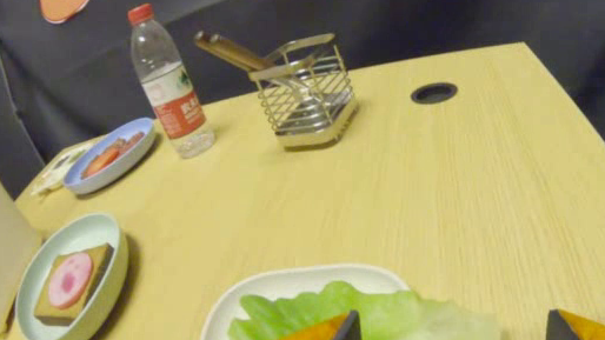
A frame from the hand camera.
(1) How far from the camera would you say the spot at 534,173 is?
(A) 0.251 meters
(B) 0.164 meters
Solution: A
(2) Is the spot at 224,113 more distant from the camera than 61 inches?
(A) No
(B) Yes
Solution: A
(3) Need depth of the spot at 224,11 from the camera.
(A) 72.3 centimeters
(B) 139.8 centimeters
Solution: A
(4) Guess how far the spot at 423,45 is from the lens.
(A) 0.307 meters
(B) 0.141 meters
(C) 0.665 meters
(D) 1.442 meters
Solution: C
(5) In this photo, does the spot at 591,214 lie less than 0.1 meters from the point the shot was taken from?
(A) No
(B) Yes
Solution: A
